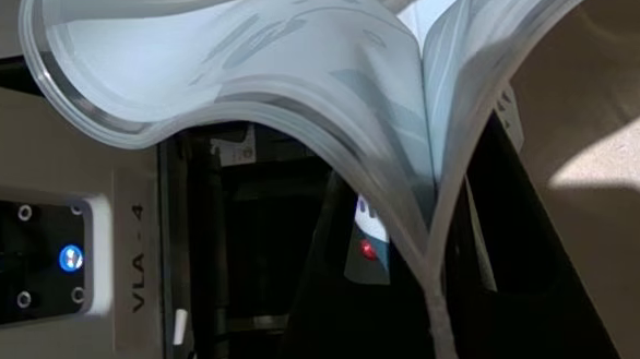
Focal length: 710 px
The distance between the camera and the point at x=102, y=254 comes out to 39.8cm.
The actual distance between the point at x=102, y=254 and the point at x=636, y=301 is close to 27.8cm.
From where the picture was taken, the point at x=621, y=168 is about 23.9cm away.
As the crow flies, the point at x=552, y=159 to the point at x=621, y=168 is 2.4cm.
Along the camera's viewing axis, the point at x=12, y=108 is 32.6cm out.
